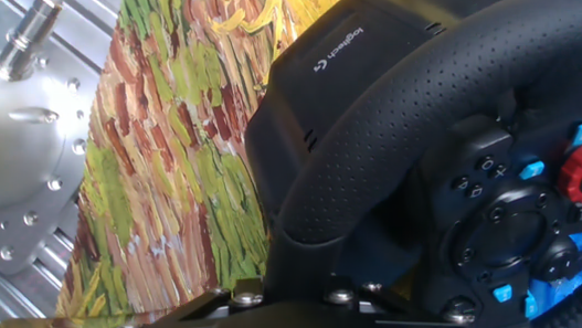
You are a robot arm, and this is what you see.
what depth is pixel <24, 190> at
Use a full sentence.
Relative to the camera, pixel <24, 190> sits at a depth of 0.484 m.
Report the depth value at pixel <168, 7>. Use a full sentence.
The image puts pixel <168, 7> at a depth of 0.492 m.
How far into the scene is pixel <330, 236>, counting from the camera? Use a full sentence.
The scene depth at pixel <330, 236> is 0.166 m.
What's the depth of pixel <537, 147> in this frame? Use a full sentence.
The camera sees pixel <537, 147> at a depth of 0.229 m.
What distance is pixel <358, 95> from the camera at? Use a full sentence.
The estimated depth of pixel <358, 95> from the camera is 0.323 m.
